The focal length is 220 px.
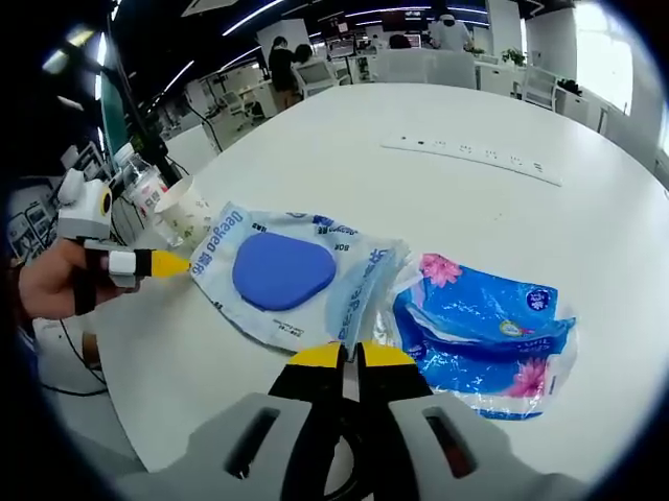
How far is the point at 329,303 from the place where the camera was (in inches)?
6.37

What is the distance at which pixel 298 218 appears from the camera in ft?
0.732

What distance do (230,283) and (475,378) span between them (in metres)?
0.225

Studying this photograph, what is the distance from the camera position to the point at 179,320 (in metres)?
0.181

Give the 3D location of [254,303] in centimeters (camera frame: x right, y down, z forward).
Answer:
(-7.5, 4.9, 17.0)

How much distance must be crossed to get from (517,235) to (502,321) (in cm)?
9.6

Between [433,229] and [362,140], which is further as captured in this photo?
[362,140]

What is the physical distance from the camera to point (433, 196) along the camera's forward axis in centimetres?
22.2

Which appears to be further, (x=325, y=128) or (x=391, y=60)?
(x=391, y=60)

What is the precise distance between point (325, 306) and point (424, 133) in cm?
33.0

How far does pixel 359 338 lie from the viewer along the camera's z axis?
0.124 meters

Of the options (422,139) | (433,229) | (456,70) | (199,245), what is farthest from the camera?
(456,70)

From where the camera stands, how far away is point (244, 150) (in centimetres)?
45.8

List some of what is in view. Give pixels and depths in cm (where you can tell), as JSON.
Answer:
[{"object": "clear water bottle", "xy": [145, 188]}, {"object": "white power strip", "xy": [471, 151], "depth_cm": 26.9}, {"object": "blue tissue pack", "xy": [491, 334], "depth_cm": 11.7}, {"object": "white table", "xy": [585, 208]}, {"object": "paper cup", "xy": [186, 215], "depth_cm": 20.3}]

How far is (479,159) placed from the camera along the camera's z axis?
10.03 inches

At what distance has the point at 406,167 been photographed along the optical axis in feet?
0.875

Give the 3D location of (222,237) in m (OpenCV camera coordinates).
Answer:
(-0.137, -0.008, 0.222)

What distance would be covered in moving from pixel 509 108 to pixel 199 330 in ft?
2.712
